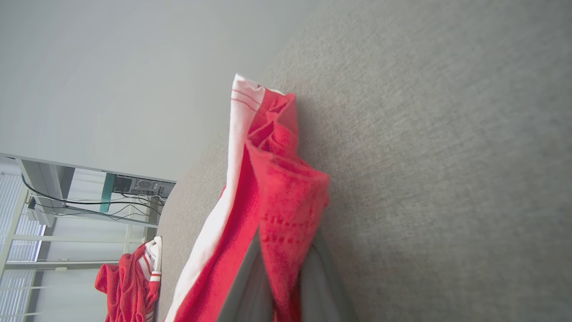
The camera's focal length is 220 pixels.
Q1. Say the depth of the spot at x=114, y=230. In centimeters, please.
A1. 176.7 centimetres.

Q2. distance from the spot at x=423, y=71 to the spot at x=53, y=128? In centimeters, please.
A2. 84.7 centimetres.

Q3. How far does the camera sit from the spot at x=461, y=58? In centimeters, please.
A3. 7.6 centimetres.

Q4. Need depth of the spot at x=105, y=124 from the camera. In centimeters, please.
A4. 59.8 centimetres.

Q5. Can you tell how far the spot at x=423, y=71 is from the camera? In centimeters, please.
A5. 8.6 centimetres.

